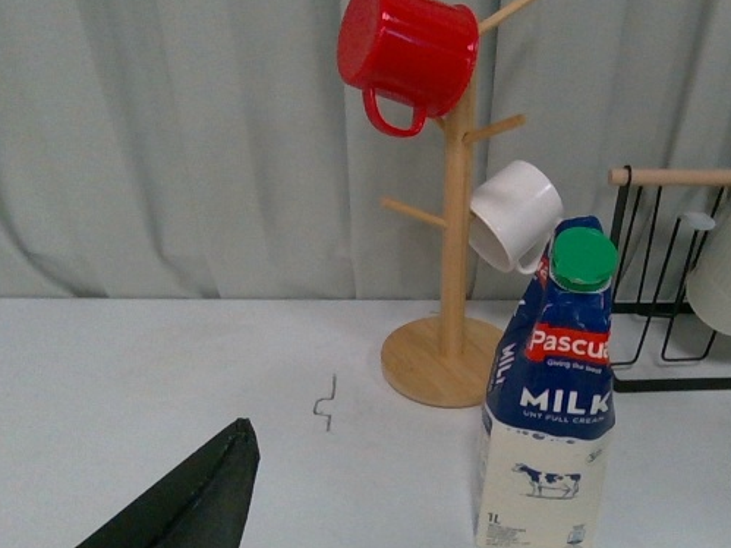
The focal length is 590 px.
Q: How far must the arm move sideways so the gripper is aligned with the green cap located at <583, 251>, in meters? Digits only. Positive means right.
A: +0.063
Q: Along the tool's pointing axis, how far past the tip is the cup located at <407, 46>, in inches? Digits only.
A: 11.8
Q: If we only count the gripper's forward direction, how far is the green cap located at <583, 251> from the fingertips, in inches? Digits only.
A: 6.8
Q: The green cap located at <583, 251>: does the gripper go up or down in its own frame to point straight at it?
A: down
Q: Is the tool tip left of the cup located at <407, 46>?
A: no
